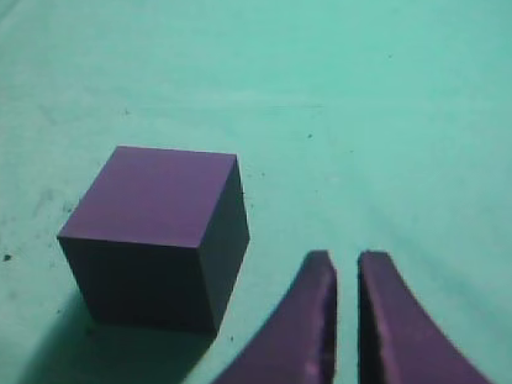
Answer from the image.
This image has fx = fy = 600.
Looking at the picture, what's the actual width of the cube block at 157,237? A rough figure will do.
8 cm
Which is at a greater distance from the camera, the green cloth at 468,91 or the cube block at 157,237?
The green cloth
